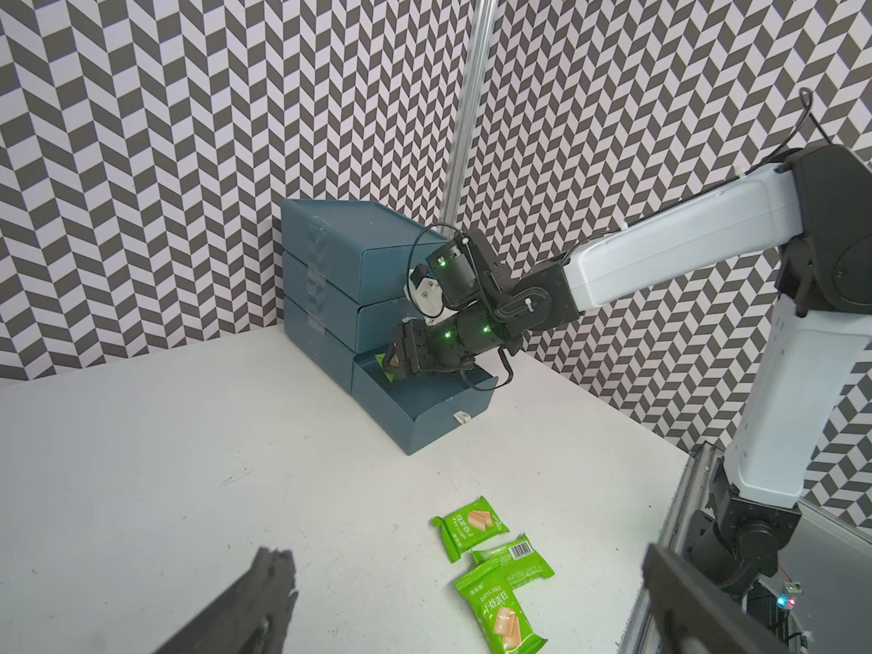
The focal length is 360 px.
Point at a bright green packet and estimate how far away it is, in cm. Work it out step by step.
Pixel: (464, 530)
Endpoints: (443, 540), (497, 515)
Size in the image = √((497 - 443)² + (540 - 515)²) = 60 px
True size ≈ 7.3 cm
Distance = focal length · true size / size in the image = 360 · 7.3 / 60 = 43.8 cm
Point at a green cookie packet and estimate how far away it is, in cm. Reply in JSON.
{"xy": [522, 562], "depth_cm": 41.2}
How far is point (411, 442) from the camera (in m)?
0.506
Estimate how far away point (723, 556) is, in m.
0.394
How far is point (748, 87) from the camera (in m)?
0.550
